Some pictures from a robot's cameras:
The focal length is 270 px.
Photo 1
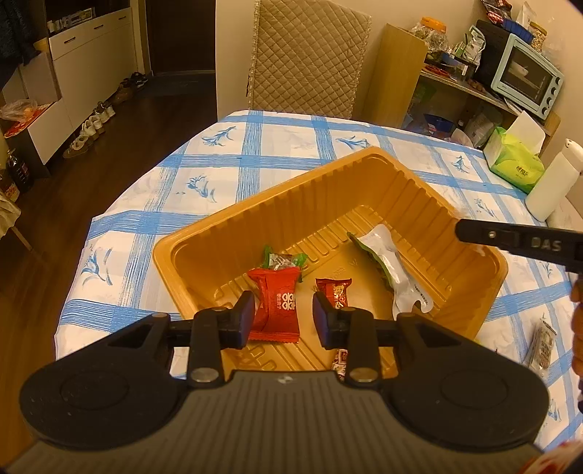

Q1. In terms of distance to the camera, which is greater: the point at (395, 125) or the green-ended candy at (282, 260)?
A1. the point at (395, 125)

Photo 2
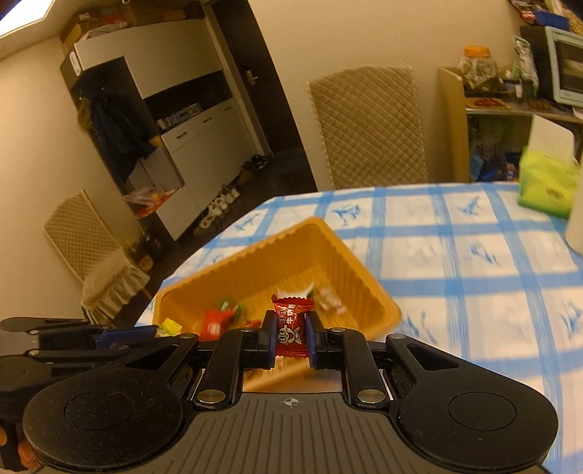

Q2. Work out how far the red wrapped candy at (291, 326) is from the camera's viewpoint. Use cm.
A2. about 13.8 centimeters

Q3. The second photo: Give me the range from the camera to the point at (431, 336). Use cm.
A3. about 26.1 centimeters

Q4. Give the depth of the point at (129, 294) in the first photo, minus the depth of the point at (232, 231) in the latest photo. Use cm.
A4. -34.3 centimeters

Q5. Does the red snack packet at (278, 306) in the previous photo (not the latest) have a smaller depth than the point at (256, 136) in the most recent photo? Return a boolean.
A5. true

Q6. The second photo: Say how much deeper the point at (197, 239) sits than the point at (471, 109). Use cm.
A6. about 155.9 centimeters

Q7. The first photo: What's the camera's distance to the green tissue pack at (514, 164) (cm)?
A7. about 40.5 centimeters

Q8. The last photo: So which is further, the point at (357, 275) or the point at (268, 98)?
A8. the point at (268, 98)

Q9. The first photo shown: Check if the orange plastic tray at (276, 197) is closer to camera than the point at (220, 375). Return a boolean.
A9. false

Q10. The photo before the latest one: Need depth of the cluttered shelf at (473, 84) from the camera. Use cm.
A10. about 77.2 centimeters

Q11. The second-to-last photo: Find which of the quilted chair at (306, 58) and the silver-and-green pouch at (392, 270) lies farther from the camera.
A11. the quilted chair

